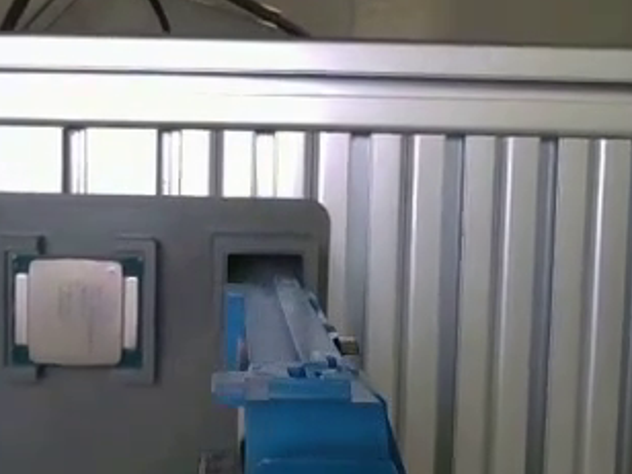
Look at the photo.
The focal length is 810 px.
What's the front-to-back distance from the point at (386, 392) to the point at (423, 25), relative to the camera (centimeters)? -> 82.2cm
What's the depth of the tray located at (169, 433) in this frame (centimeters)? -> 33.2cm
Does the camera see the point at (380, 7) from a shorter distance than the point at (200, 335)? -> No
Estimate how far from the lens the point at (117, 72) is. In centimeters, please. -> 32.7cm
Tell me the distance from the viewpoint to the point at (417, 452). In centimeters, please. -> 35.3cm
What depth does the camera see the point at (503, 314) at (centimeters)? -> 35.4cm
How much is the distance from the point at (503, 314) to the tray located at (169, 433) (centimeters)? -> 15.1cm
